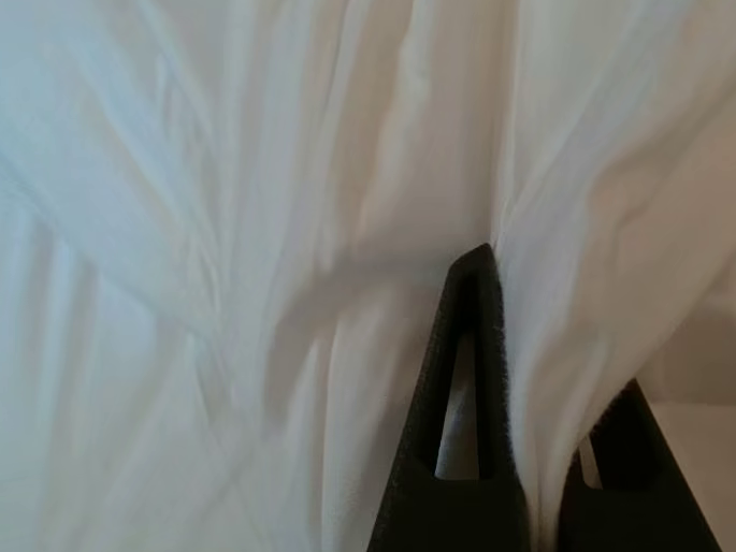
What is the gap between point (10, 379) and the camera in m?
0.319

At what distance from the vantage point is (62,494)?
0.299 meters

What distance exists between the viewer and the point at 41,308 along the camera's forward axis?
0.316 meters

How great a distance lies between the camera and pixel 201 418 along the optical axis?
27.6 cm

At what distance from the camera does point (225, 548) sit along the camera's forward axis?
10.45 inches

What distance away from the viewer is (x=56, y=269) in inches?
12.49

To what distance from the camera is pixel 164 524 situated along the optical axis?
27.5 cm

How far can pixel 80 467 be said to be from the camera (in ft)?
0.972

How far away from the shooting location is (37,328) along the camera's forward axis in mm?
315
